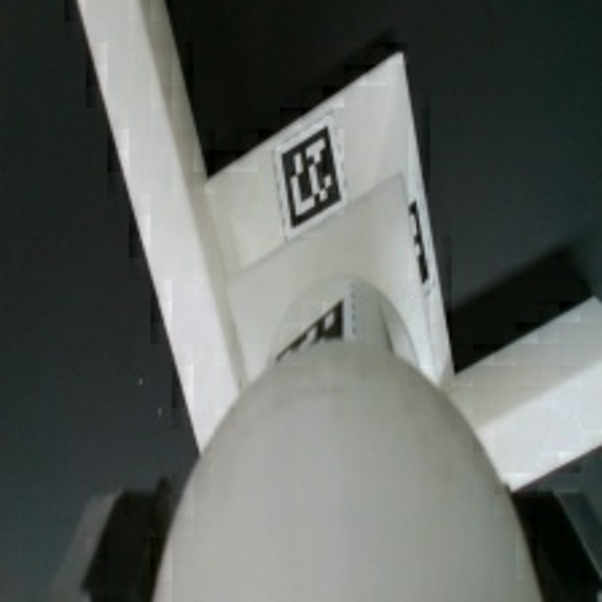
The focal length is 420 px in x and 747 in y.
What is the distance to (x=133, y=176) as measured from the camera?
0.15 meters

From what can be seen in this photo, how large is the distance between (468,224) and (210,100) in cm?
11.5

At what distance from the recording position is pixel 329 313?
0.10m

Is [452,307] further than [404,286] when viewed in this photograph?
Yes

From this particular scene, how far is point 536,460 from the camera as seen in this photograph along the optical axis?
0.17m

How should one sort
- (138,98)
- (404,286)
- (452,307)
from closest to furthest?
(404,286), (138,98), (452,307)

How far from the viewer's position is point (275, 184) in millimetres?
171

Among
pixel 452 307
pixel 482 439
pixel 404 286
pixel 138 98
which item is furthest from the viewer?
pixel 452 307

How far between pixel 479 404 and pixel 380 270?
0.253 feet

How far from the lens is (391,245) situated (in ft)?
0.41

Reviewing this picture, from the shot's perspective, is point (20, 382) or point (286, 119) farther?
point (20, 382)

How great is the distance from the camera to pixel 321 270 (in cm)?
12.6

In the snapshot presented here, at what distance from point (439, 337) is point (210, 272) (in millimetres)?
97

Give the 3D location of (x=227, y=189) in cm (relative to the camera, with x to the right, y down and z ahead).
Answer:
(-3.2, -2.5, 17.6)

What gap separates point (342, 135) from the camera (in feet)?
0.55

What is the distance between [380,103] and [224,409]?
9.2 cm

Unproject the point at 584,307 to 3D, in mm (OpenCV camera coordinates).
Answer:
(123, 3, 187)

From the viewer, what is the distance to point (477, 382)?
186 millimetres

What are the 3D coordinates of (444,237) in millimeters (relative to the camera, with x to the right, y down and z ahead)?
(61, -14, 186)

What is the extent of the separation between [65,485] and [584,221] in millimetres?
250

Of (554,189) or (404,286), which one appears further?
(554,189)

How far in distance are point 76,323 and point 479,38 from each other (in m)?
0.19

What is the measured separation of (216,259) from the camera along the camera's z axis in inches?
6.71
